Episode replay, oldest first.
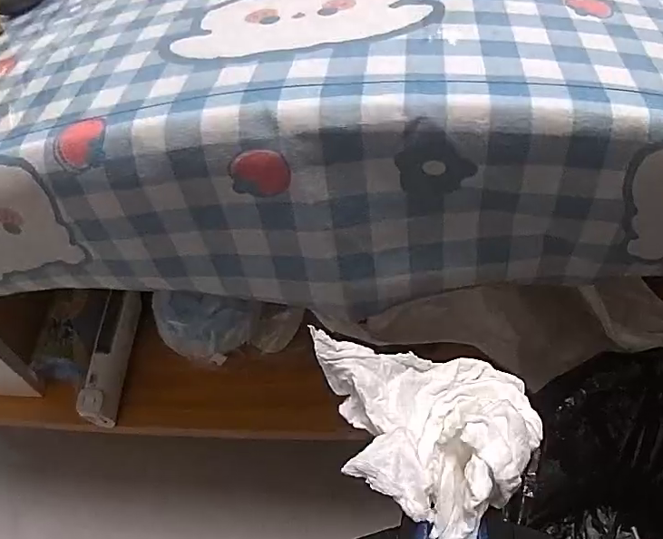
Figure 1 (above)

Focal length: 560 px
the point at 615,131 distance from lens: 17.8 cm
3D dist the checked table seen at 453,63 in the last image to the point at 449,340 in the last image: 24.6 cm
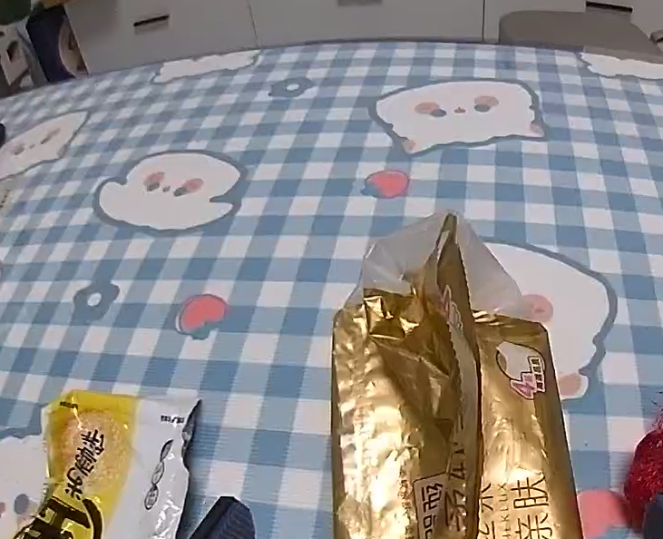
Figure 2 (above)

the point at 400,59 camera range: 39.1 cm
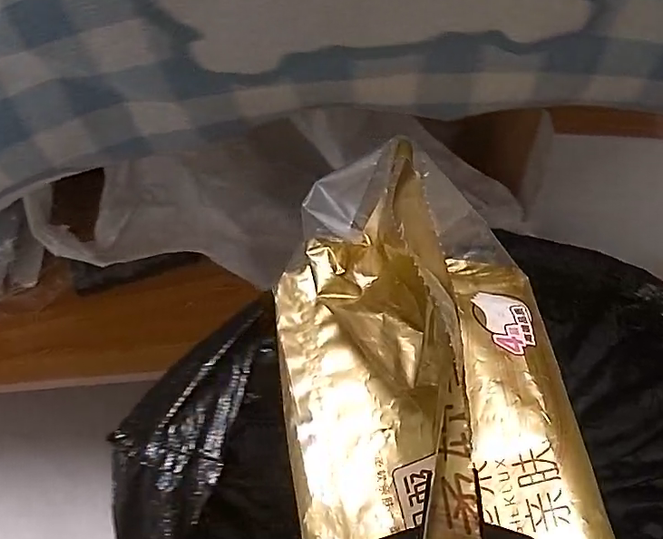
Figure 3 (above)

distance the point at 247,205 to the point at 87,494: 35.3 cm
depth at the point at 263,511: 23.9 cm
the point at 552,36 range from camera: 11.3 cm
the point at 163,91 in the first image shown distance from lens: 21.6 cm
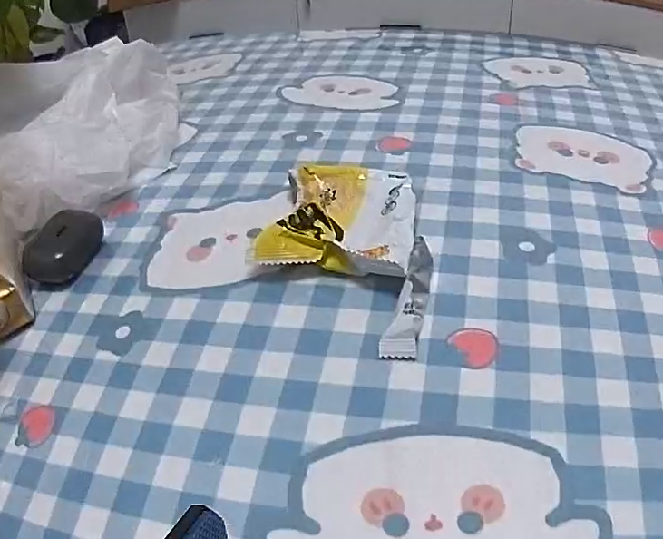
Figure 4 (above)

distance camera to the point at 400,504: 18.8 cm
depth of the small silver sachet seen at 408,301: 26.2 cm
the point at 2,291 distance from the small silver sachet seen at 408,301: 22.0 cm
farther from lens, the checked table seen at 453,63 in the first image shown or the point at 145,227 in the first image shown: the point at 145,227 in the first image shown
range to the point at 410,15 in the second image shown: 122.8 cm
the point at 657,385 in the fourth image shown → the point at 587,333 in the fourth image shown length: 4.1 cm
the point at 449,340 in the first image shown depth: 40.3 cm
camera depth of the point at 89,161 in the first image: 21.0 cm
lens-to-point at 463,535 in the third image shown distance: 8.9 cm
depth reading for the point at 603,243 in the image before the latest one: 26.3 cm
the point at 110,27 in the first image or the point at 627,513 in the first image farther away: the point at 627,513 in the first image
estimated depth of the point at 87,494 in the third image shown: 46.2 cm
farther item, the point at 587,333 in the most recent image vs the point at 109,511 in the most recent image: the point at 587,333 in the most recent image
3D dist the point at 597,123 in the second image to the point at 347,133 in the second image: 15.2 cm
